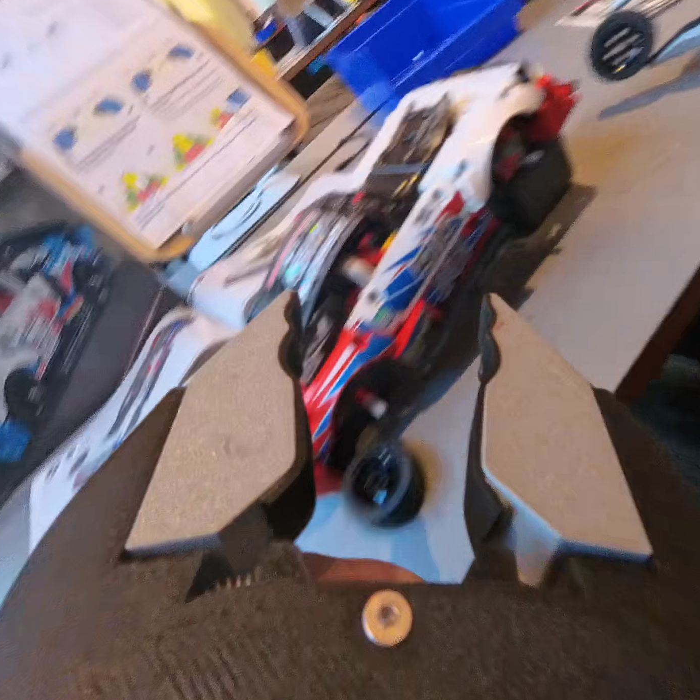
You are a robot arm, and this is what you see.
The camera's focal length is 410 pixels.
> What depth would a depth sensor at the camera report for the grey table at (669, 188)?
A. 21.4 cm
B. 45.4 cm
A
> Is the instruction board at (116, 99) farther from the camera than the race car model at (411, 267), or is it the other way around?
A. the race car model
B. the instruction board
B
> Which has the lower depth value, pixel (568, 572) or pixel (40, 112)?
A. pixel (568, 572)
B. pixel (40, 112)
A
